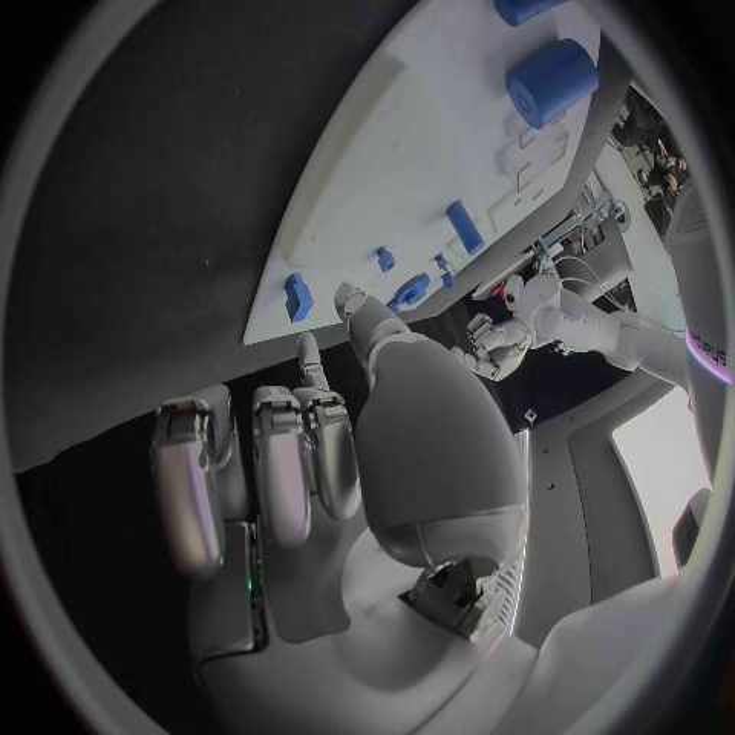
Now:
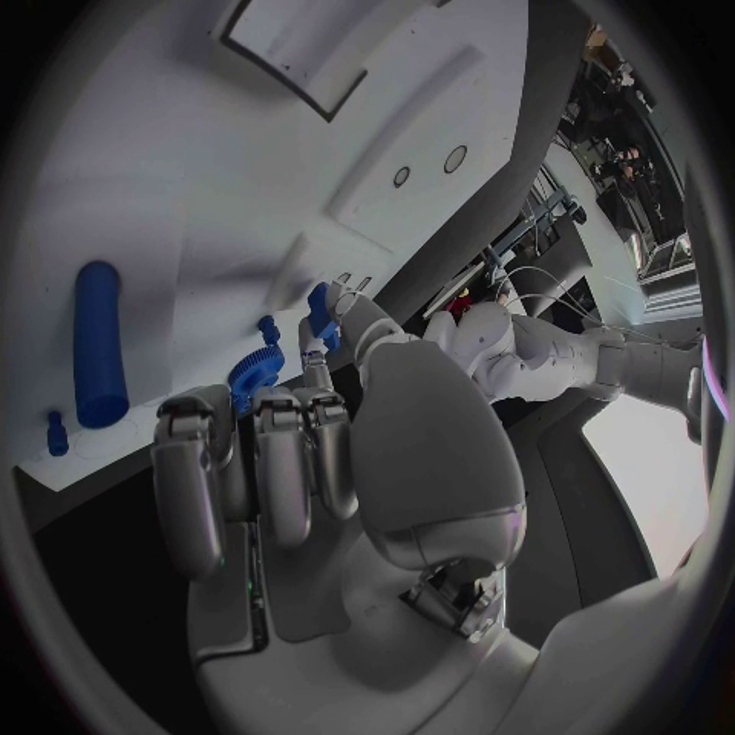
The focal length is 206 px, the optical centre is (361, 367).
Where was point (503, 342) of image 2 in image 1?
[552, 300]
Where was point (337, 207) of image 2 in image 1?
[493, 210]
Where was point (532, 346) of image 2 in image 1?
[570, 309]
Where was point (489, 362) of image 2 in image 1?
[543, 312]
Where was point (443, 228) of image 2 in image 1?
[518, 223]
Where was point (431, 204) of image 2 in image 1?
[520, 212]
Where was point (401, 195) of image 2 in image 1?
[513, 208]
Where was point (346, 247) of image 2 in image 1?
[484, 227]
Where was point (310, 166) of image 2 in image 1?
[494, 194]
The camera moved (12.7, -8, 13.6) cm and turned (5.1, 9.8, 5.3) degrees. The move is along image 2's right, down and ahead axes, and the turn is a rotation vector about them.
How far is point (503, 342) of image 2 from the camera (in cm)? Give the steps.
Match in image 1: (552, 300)
Lens distortion: too large to triangulate
Estimated depth ≈ 21.1 cm
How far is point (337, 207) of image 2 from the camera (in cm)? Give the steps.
Match in image 1: (493, 210)
Lens distortion: too large to triangulate
Estimated depth ≈ 10.2 cm
